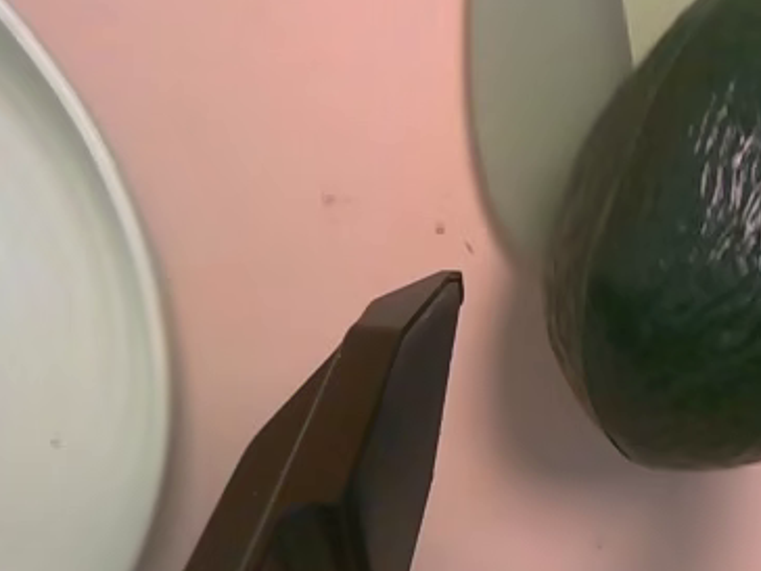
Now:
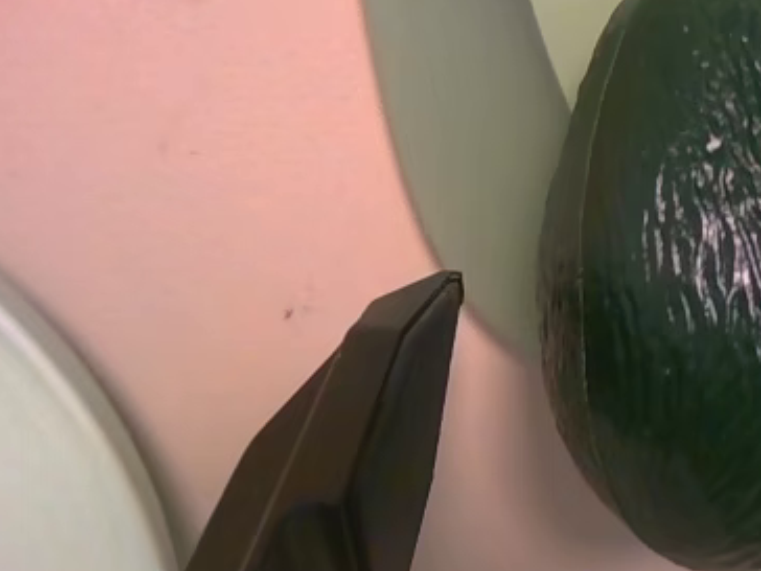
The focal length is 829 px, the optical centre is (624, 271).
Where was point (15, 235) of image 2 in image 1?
[100, 69]
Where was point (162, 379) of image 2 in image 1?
[198, 233]
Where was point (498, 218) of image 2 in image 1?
[544, 151]
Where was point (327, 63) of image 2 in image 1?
out of view
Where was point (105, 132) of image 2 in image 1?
out of view
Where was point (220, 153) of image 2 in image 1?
[310, 37]
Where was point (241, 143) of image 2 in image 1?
[331, 32]
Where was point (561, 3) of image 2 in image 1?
out of view
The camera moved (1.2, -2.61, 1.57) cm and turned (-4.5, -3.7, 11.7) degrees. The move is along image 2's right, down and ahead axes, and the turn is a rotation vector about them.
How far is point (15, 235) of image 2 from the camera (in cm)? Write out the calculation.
In image 1: (100, 69)
Lens distortion: too large to triangulate
Depth ~ 15.5 cm
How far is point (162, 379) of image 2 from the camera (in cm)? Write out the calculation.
In image 1: (198, 233)
Lens distortion: small
Without the rotation = (198, 233) rotated by (4.5, 3.7, -11.7) degrees = (257, 250)
Disparity in y = 250 - 379 = -129 px
Pixels from centre = 250 - 271 = -21 px
Depth = (focal length * move down - pixels from centre * move ahead) / disparity = (829 * (-2.61) - (-21) * 1.57) / (-129) = (-2163.69 - (-32.97)) / (-129) = -2130.72 / (-129) = 16.5 cm
